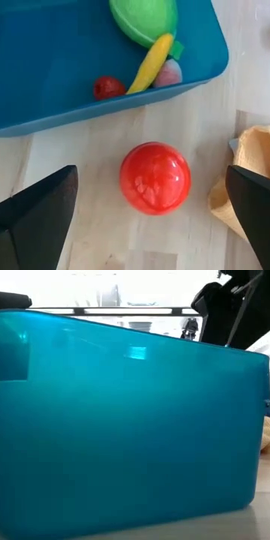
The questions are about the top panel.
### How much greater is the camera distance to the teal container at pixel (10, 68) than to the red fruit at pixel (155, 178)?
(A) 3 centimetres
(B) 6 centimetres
(A)

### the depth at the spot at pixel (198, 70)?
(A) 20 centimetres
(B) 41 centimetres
(A)

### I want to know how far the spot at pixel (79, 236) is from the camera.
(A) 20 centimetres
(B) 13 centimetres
(A)

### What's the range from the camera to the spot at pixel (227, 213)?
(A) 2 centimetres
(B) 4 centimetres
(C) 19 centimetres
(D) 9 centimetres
(C)

